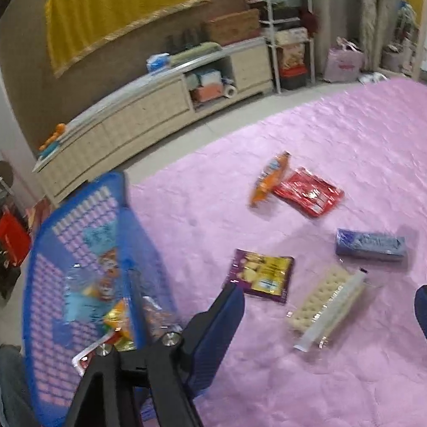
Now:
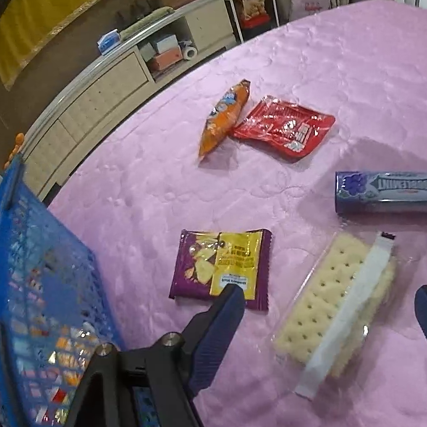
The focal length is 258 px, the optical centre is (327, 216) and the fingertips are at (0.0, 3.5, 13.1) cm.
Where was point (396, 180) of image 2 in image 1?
[373, 239]
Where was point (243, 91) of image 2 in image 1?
[285, 161]
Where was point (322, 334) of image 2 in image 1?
[315, 317]
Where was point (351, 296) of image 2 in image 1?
[335, 299]
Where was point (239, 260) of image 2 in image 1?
[273, 272]
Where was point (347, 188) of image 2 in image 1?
[343, 240]
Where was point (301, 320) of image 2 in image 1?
[305, 308]
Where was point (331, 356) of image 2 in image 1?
[318, 330]
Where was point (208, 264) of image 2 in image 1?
[253, 271]
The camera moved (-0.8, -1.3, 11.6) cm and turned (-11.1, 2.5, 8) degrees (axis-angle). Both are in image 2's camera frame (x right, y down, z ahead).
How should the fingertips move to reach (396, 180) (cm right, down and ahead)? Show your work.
In image 1: (373, 239)
Lens distortion: small
Without the rotation = (373, 239) rotated by (11.1, -2.5, -8) degrees = (361, 183)
Shift in x = 361 - 396 = -35 px
Pixels from centre = 361 - 327 = 34 px
Depth = (focal length × move right - pixels from centre × move ahead) / shift = (258 × (-0.8) - 34 × 11.6) / (-35) = (-206.4 - 394.4) / (-35) = -600.8 / (-35) = 17.2 cm
Right of the camera ≈ 4.7 cm
Down from the camera ≈ -2.5 cm
Offset = (right, down, depth) - fingertips = (4.7, -2.5, 17.2) - (0.0, 3.5, 13.1) = (4.7, -6.0, 4.1) cm
Between the fingers? no
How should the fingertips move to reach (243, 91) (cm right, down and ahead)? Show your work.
In image 1: (285, 161)
Lens distortion: too large to triangulate
Estimated depth ≈ 23.9 cm
Right of the camera ≈ -8.9 cm
Down from the camera ≈ -13.3 cm
Offset = (right, down, depth) - fingertips = (-8.9, -13.3, 23.9) - (0.0, 3.5, 13.1) = (-8.9, -16.8, 10.8) cm
Between the fingers? no
